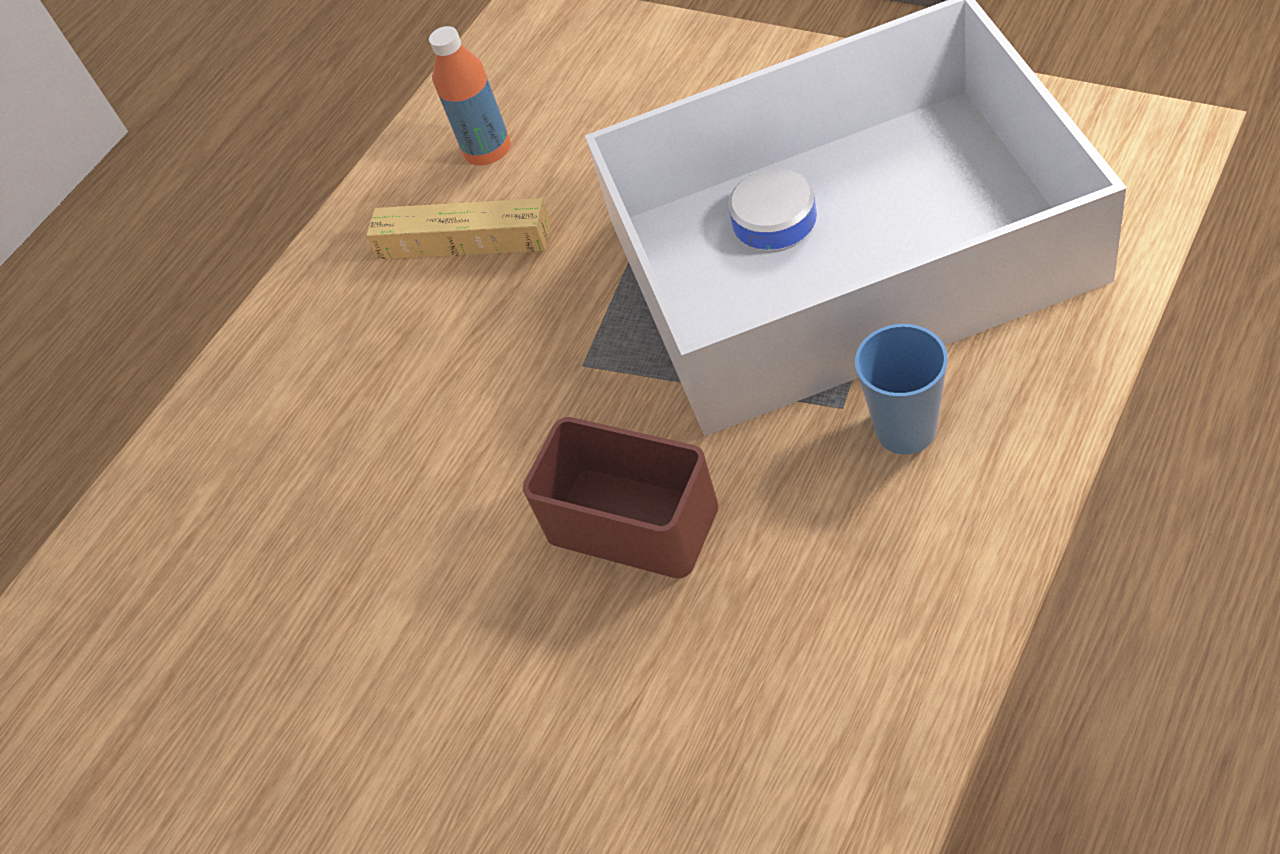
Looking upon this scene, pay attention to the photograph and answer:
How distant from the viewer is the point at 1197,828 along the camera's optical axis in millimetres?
1592

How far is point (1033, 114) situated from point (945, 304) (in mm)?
218

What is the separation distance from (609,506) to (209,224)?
1669mm

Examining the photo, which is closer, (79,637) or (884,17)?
(79,637)

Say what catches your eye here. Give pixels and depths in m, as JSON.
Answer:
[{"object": "can", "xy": [772, 209], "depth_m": 1.308}, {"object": "bottle", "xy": [468, 99], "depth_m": 1.411}]

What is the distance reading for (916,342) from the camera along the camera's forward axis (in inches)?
44.21

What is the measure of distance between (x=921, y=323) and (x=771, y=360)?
0.463 feet

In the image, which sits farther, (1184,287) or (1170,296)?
(1184,287)

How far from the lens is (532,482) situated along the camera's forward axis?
113.2 centimetres

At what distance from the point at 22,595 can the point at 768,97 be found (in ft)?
2.82

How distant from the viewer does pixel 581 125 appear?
1491mm

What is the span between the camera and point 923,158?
4.445 feet

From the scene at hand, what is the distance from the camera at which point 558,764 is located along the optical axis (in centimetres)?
106.1

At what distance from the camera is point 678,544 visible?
109.6cm

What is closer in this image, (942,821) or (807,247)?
(942,821)

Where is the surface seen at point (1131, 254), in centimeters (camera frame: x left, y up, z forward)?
(-45.3, 15.9, 123.7)

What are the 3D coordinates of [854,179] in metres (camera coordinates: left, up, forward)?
(-0.217, 0.250, 1.357)

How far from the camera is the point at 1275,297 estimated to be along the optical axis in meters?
2.00
